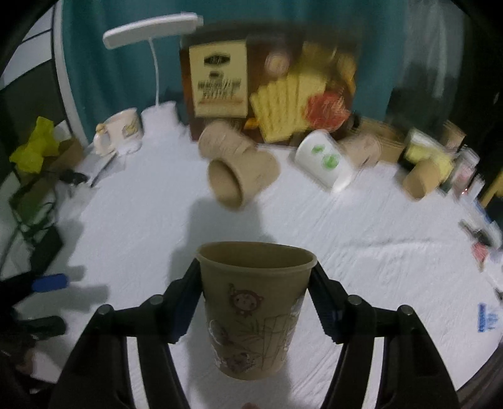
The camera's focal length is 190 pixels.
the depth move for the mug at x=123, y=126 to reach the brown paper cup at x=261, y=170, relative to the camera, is closer
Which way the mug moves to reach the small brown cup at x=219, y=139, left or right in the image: right.
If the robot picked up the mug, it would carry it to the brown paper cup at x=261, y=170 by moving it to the right in the frame.
